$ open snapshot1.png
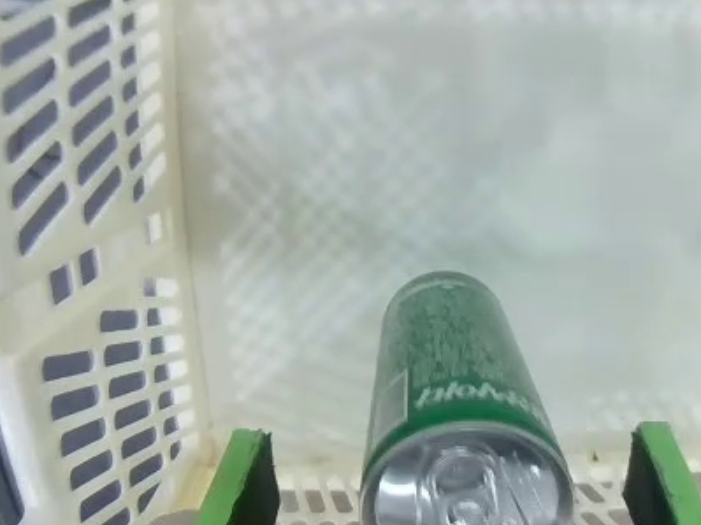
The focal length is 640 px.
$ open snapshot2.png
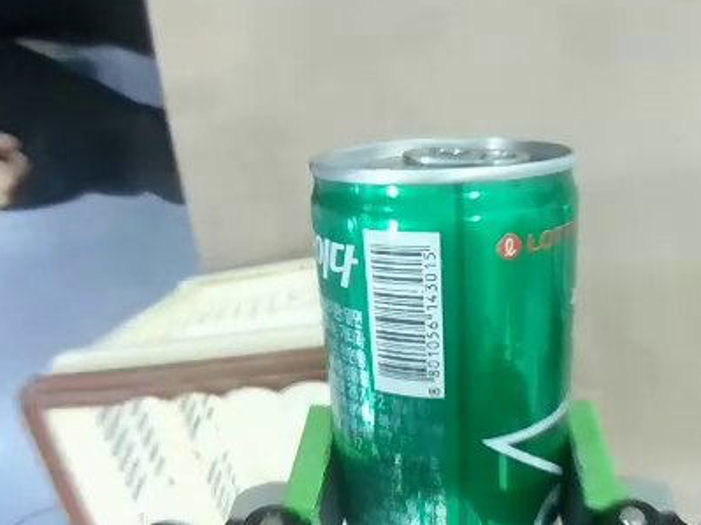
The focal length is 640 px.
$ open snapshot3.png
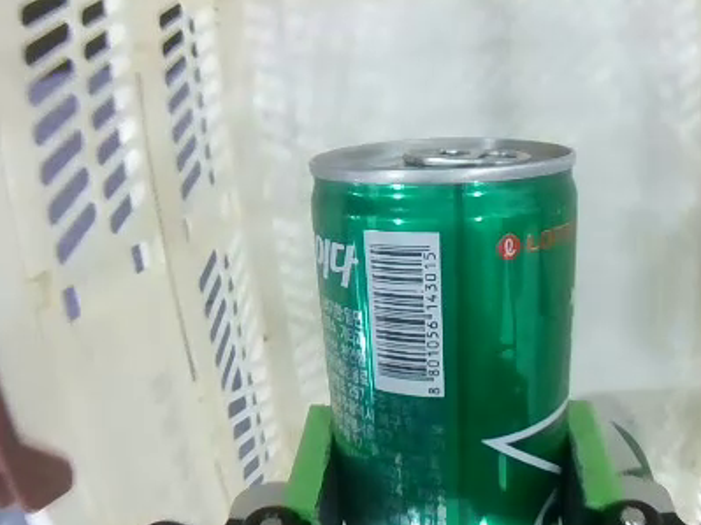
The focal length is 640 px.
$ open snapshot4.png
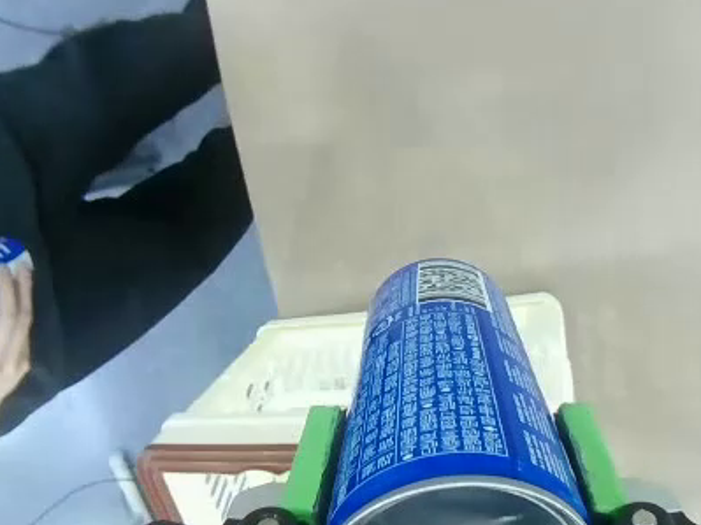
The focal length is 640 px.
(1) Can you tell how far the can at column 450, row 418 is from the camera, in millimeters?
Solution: About 114mm.
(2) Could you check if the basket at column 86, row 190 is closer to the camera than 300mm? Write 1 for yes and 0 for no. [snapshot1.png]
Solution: 1
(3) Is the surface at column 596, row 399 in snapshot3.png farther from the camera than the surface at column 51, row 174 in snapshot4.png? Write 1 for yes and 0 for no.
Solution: 0
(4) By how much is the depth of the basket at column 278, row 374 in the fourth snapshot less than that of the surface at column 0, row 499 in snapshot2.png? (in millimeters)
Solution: 1324mm.
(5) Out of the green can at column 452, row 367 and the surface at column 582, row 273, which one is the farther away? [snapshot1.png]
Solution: The surface at column 582, row 273.
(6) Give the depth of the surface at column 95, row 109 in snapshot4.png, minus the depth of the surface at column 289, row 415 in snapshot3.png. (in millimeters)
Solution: 358mm.
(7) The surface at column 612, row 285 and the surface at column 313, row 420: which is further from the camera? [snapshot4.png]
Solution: The surface at column 612, row 285.
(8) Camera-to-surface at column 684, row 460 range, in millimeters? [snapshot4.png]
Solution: About 475mm.
